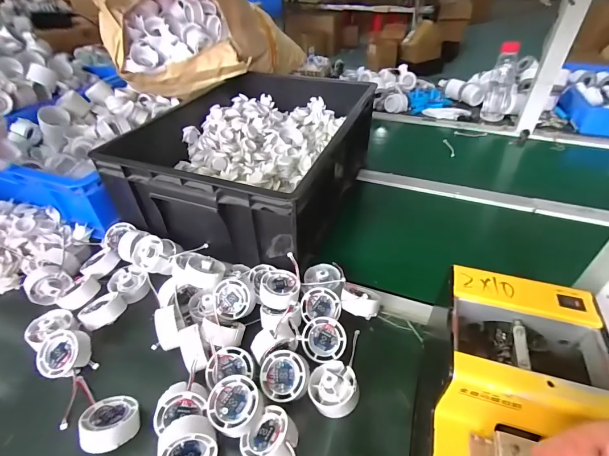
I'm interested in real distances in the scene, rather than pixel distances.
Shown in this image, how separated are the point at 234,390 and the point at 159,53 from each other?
0.714 meters

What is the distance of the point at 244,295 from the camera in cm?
45.0

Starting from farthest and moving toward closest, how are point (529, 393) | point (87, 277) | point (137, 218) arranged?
1. point (137, 218)
2. point (87, 277)
3. point (529, 393)

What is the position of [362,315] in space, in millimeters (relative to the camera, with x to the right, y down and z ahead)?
(78, 118, 450)

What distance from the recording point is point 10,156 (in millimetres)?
560

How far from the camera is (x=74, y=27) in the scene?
161.0 cm

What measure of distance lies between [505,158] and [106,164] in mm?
971

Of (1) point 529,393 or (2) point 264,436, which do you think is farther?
(2) point 264,436

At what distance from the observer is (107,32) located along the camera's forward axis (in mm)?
768

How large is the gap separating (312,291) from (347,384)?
0.414ft

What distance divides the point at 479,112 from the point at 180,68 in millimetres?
840

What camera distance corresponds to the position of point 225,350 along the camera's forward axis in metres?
0.398

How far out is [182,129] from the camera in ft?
2.155

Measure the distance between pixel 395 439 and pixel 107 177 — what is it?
1.753 feet

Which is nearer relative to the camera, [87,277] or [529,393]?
[529,393]

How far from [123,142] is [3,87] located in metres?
0.468

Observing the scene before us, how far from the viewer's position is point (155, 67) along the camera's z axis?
723 mm

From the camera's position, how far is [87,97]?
838 millimetres

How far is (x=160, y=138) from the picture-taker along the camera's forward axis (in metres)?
0.606

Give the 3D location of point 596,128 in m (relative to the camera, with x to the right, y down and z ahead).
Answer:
(0.742, -0.254, 0.851)

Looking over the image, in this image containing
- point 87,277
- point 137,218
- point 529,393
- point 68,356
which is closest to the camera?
point 529,393

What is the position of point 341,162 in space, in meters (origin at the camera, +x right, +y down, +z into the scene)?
(0.070, -0.124, 0.630)

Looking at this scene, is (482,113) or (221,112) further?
(482,113)
